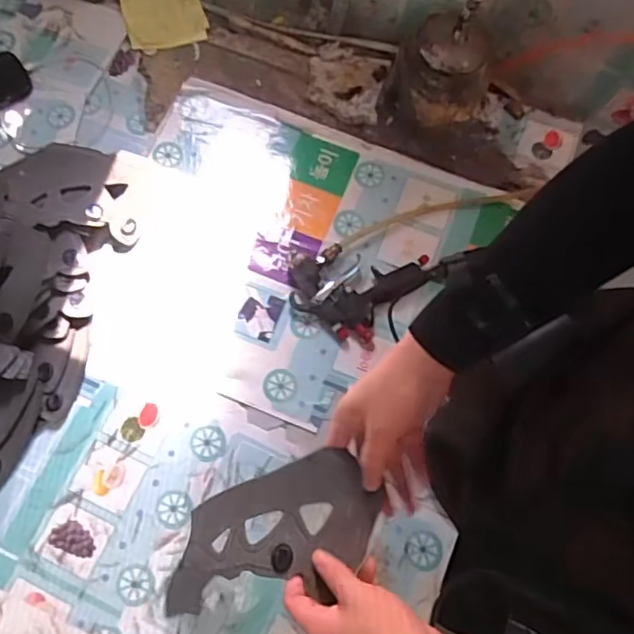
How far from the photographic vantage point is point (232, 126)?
781 millimetres

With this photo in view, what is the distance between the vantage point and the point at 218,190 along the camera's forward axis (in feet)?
2.492

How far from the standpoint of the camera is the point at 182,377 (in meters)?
0.657

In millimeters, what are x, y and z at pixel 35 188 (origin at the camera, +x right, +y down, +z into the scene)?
(-348, -158, 675)

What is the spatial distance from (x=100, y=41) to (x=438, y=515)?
80.0cm

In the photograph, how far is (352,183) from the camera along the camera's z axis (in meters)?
0.774

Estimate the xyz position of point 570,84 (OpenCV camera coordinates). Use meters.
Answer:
(0.347, -0.320, 0.829)

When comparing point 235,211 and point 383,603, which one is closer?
point 383,603

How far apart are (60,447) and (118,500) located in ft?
0.299

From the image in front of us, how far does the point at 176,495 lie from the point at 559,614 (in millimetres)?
380

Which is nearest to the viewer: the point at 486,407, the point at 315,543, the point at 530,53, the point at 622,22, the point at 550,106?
the point at 315,543

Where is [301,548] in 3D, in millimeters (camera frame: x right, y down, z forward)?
(-15, 209, 503)

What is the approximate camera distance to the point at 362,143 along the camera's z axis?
2.620 feet

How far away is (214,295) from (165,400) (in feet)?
0.475

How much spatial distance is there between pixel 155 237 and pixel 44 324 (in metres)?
0.174

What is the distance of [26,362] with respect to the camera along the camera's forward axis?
2.006 feet

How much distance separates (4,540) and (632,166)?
68.0 cm

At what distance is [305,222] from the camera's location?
745 mm

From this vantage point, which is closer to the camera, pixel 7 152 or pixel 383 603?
pixel 383 603

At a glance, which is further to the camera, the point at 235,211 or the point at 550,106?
the point at 550,106

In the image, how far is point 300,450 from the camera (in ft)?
2.095

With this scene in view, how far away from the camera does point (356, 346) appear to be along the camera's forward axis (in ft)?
2.249

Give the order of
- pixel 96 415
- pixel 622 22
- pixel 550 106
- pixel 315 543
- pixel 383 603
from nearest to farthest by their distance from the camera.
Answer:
1. pixel 383 603
2. pixel 315 543
3. pixel 96 415
4. pixel 622 22
5. pixel 550 106
